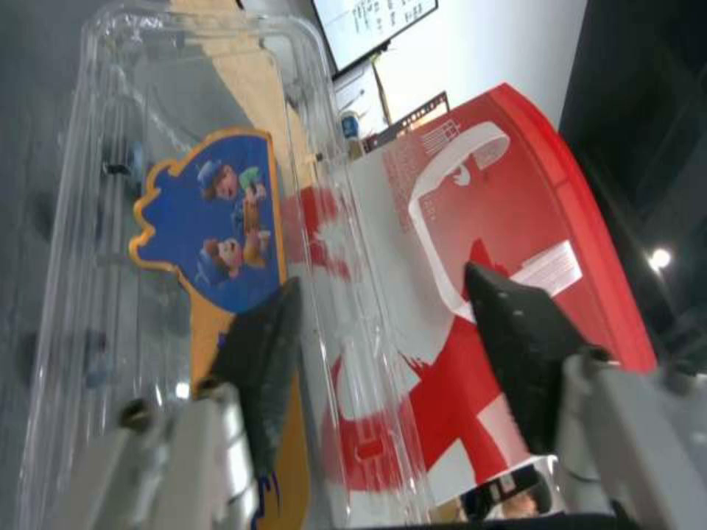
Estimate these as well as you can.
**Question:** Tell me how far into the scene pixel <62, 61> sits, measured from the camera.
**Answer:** 17.9 centimetres

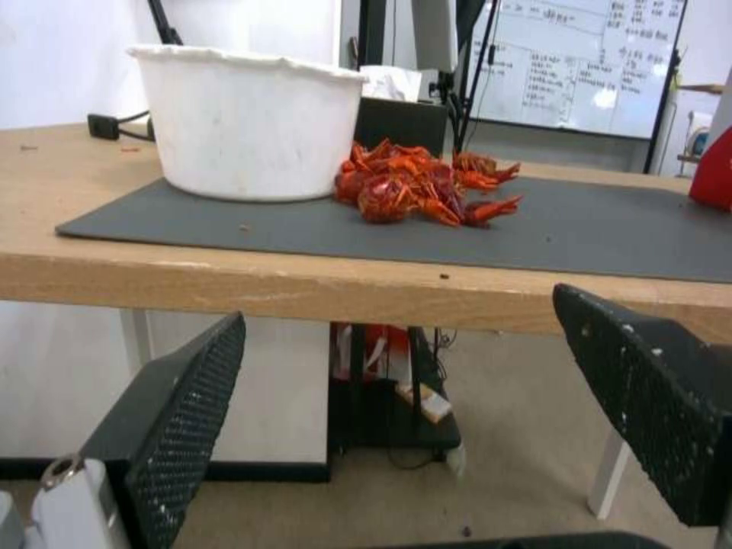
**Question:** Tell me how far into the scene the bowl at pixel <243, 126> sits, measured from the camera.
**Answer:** 29.9 centimetres

